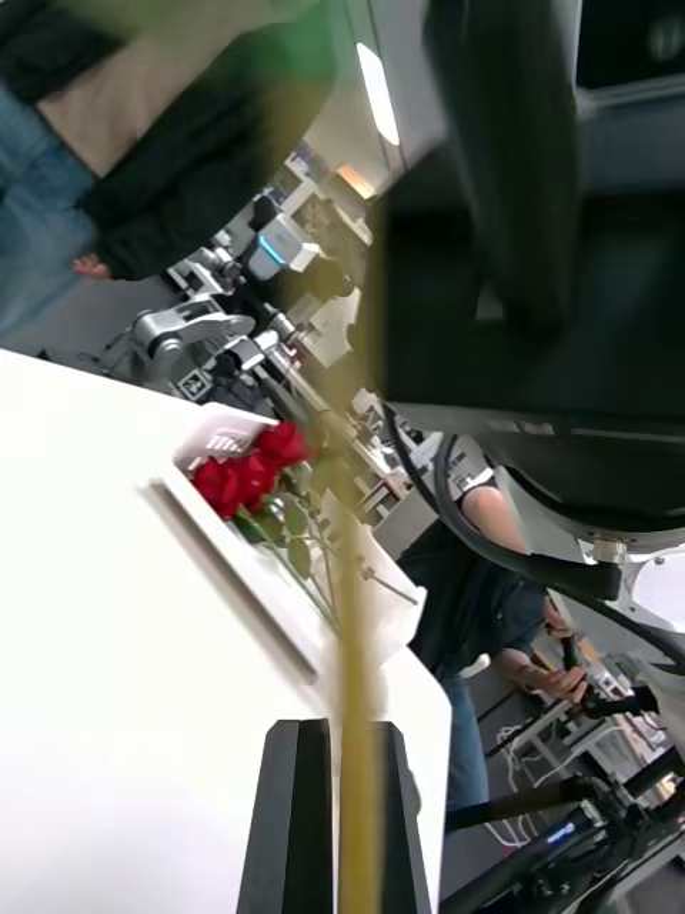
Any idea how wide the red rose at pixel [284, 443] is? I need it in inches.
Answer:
approx. 2.4 inches
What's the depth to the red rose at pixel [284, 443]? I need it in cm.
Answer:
approx. 82.3 centimetres
